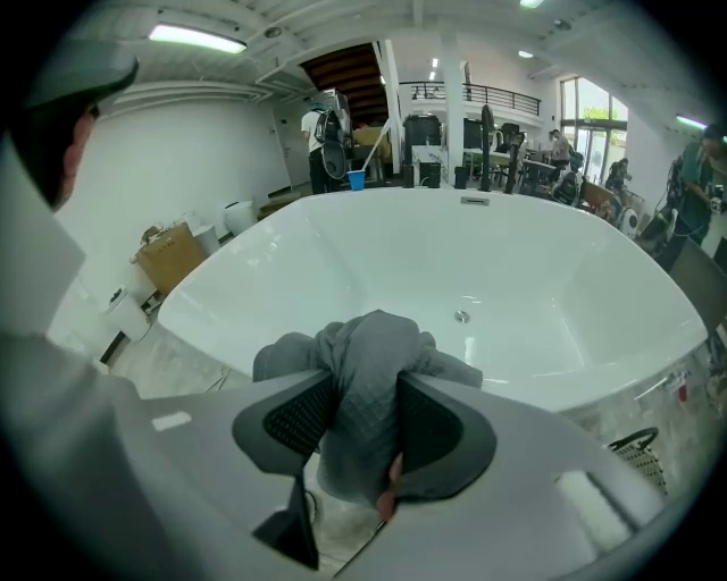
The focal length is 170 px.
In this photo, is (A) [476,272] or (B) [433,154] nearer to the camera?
(A) [476,272]

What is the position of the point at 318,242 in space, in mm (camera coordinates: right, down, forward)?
(-206, -197, 718)

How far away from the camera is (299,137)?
11.380ft

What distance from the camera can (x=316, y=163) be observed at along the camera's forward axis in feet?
5.733

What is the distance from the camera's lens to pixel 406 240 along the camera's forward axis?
0.682 m

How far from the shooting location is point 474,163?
6.628ft

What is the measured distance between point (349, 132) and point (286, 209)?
9.514ft

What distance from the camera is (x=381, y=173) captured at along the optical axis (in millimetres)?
2299

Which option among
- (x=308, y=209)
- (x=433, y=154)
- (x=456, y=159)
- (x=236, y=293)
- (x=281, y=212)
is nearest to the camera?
(x=236, y=293)

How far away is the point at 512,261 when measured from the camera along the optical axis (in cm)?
59.7

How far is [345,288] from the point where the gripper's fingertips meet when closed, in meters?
0.704

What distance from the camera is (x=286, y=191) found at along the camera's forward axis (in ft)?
11.904

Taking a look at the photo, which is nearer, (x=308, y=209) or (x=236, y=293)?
(x=236, y=293)

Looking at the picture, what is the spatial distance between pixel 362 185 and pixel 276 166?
4.077m

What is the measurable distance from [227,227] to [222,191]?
2.114ft

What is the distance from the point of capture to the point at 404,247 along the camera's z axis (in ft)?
2.298

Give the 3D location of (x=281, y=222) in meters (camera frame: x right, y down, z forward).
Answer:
(-0.317, -0.242, 0.583)

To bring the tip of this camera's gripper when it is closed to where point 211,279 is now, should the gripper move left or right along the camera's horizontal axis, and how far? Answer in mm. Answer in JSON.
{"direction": "left", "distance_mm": 380}

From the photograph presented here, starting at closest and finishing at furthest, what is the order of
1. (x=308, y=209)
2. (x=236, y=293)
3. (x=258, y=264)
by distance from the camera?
(x=236, y=293)
(x=258, y=264)
(x=308, y=209)

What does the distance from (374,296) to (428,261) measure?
0.309 m

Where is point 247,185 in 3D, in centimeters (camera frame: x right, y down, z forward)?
(-229.7, -197.6, 264.0)

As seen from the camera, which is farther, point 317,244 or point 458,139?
point 458,139

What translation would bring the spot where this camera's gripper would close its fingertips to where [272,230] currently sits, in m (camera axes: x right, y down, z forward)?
(-0.322, -0.252, 0.436)

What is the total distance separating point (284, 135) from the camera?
3121 mm

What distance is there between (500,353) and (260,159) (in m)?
4.590

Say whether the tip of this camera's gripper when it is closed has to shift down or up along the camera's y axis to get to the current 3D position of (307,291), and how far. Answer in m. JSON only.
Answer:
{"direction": "up", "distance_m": 0.040}

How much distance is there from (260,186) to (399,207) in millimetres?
3763
